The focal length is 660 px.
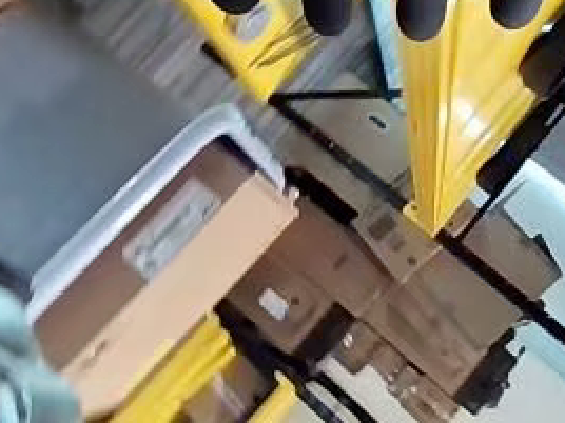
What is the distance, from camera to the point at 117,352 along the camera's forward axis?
851 millimetres

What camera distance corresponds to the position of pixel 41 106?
29.67 inches

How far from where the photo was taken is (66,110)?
74.7cm

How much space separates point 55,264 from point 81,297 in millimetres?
66

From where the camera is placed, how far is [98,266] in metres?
0.769

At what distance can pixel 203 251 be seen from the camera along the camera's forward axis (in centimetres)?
81.6

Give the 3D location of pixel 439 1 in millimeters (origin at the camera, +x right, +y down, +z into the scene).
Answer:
(45, -61, 183)

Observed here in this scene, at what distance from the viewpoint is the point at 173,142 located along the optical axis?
0.714 meters

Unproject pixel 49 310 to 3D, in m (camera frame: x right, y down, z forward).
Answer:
(-0.250, 0.107, 0.771)

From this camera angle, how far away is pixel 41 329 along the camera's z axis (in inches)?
30.40

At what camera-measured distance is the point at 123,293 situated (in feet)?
2.533

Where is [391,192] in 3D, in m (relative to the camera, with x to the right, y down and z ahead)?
(0.230, -0.040, 1.369)

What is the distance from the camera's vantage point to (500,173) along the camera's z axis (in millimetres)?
1118
